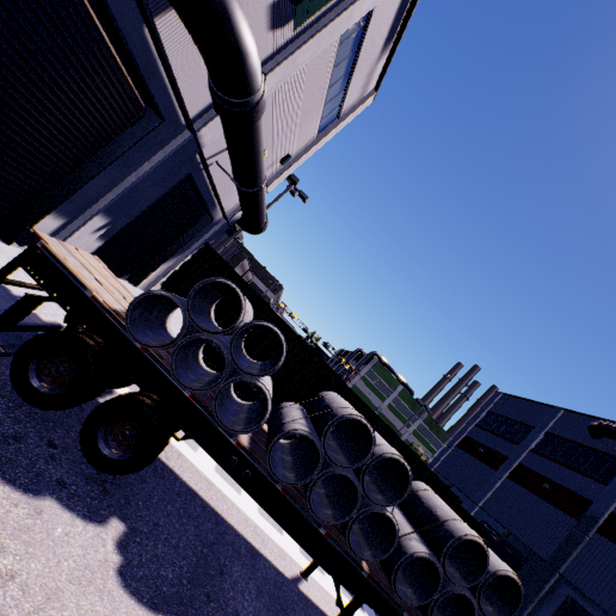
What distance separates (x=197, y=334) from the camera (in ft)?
18.9

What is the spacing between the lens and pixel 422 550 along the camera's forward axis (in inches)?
231

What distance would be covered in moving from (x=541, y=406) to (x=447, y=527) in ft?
98.4

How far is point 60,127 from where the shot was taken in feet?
25.8

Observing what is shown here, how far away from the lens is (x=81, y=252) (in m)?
7.07

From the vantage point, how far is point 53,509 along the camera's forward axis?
4288 millimetres

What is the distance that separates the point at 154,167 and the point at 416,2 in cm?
1165

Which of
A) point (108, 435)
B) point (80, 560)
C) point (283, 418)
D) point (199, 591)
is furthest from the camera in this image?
point (283, 418)

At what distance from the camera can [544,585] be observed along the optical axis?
61.9 ft

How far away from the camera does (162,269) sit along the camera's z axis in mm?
17676

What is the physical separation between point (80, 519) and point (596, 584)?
945 inches

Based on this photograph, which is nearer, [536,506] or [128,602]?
[128,602]

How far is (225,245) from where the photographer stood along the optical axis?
22.6 metres

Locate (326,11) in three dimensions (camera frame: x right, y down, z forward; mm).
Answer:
(558, -8070, 10861)

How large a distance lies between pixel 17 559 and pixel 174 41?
8.52 m

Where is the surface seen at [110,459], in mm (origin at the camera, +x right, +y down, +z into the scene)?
(-2703, 2105, 5379)

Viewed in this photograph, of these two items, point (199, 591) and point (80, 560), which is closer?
point (80, 560)

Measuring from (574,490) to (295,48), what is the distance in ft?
90.0

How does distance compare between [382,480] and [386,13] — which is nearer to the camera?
[382,480]

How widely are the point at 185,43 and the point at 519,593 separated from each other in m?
11.9

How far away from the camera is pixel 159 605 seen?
14.1ft

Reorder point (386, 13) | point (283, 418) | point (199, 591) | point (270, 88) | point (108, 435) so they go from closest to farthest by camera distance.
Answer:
1. point (199, 591)
2. point (108, 435)
3. point (283, 418)
4. point (270, 88)
5. point (386, 13)

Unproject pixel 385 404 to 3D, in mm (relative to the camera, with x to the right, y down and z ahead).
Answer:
(16326, 20346, 78038)
